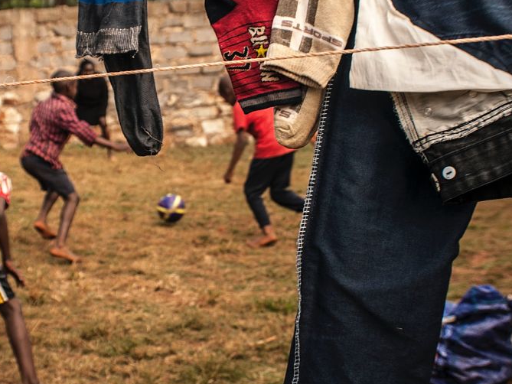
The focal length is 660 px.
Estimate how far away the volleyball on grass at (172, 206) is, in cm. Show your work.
Opposite edges: (171, 193), (171, 224)
Actual size ~ 31.9 cm
Apparent size = 224 - 193 = 31 px
Depth = focal length * actual size / apparent size = 660 * 31.9 / 31 = 679.2 cm
